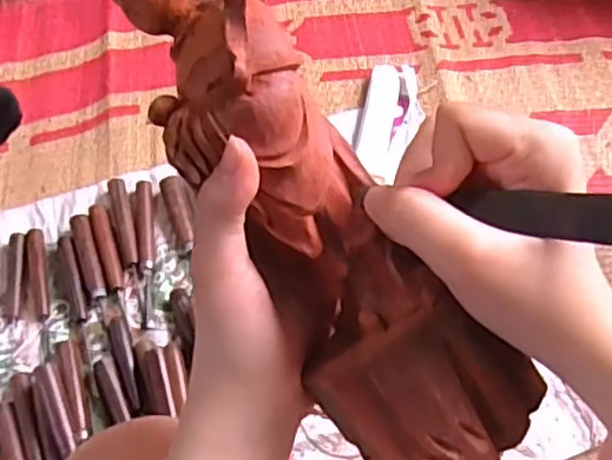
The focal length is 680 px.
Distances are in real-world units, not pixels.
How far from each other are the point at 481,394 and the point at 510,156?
0.092 metres

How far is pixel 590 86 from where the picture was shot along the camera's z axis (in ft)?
2.760

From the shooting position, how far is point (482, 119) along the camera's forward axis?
0.757ft

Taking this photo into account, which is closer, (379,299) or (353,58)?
(379,299)

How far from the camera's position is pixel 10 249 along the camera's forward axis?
0.789m

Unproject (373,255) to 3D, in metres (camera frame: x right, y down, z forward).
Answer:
(0.028, 0.010, 0.274)

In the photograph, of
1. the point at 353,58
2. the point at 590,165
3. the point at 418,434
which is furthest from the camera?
the point at 353,58

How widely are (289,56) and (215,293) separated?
0.310ft

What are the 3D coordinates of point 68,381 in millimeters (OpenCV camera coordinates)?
(-234, 150, 689)

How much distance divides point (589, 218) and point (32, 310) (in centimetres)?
66.9

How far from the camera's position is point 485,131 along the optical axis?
0.756ft

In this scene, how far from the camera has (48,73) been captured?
0.960 metres

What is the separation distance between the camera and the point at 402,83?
0.855 m

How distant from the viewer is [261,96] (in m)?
0.248

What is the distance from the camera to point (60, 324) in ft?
2.432

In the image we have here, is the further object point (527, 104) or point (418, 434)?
point (527, 104)

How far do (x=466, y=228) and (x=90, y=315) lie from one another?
0.592 meters

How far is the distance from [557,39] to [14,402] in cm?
78.1

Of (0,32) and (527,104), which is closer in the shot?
(527,104)

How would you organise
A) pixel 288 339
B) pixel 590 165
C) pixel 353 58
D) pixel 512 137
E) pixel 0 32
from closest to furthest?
pixel 512 137, pixel 288 339, pixel 590 165, pixel 353 58, pixel 0 32

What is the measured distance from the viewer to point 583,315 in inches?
9.09

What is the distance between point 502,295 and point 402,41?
736 mm

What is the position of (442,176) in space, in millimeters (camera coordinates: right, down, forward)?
(49, -19, 240)
